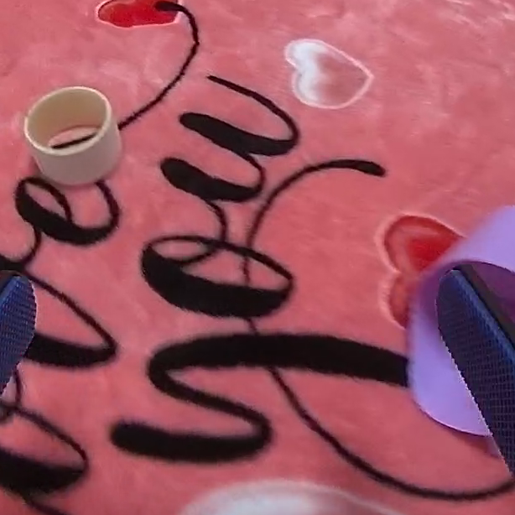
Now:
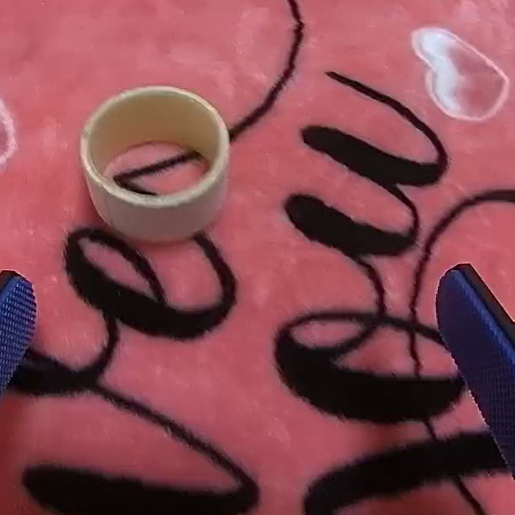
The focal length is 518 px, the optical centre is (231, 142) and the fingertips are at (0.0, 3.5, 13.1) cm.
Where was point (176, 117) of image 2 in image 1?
[87, 106]
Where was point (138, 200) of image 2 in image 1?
[51, 153]
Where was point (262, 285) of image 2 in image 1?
[138, 215]
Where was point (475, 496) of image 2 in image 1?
[288, 385]
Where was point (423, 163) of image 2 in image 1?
[276, 139]
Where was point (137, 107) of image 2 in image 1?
[61, 101]
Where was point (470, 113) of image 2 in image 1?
[327, 103]
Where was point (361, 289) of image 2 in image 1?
[210, 222]
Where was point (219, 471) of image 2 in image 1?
[94, 333]
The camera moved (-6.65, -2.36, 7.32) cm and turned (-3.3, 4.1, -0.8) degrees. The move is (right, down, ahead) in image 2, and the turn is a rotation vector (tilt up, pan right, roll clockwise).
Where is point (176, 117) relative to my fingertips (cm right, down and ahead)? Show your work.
Same point in image 1: (87, 106)
Lens distortion: small
With the camera's turn undone = (87, 106) rotated by (3.3, -4.1, 0.8) degrees = (46, 72)
Parallax in x = 46 - 176 = -130 px
Pixels from centre = 46 - 231 = -185 px
Depth = (focal length * move right - pixels from centre * move ahead) / parallax = (518 * (-6.65) - (-185) * 7.32) / (-130) = (-3444.7 - (-1354.2)) / (-130) = -2090.5 / (-130) = 16.1 cm
Right of the camera = (x - centre x) * depth / focal length = (176 - 231) * 16.1 / 518 = -1.7 cm
Down from the camera = (y - centre y) * depth / focal length = (117 - 142) * 16.1 / 518 = -0.8 cm
Offset = (right, down, depth) - fingertips = (-1.7, -0.8, 16.1) - (0.0, 3.5, 13.1) = (-1.7, -4.3, 3.0) cm
Between the fingers? no
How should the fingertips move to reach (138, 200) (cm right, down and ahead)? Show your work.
Same point in image 1: (51, 153)
Lens distortion: too large to triangulate
Depth by eye: about 13.1 cm
Right of the camera = (x - centre x) * depth / focal length = (138 - 231) * 13.1 / 518 = -2.4 cm
Down from the camera = (y - centre y) * depth / focal length = (200 - 142) * 13.1 / 518 = 1.5 cm
Offset = (right, down, depth) - fingertips = (-2.4, 1.5, 13.1) - (0.0, 3.5, 13.1) = (-2.4, -2.0, 0.0) cm
Between the fingers? no
